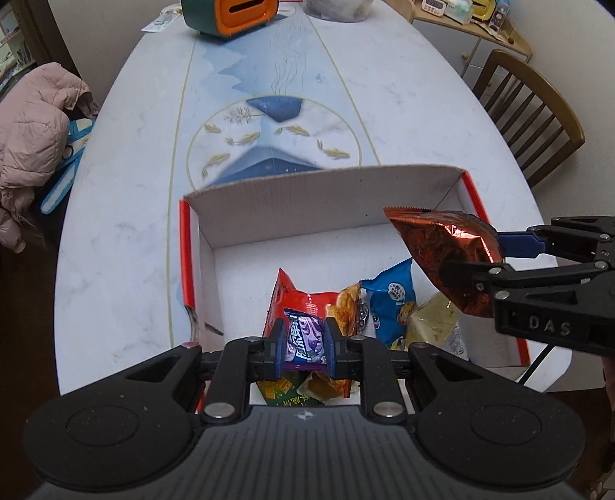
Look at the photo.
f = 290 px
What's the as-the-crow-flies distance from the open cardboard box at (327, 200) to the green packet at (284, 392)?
7.5 in

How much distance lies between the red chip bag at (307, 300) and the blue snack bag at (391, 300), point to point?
3.7 in

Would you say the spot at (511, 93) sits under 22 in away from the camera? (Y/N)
N

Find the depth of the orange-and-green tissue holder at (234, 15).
17.7 in

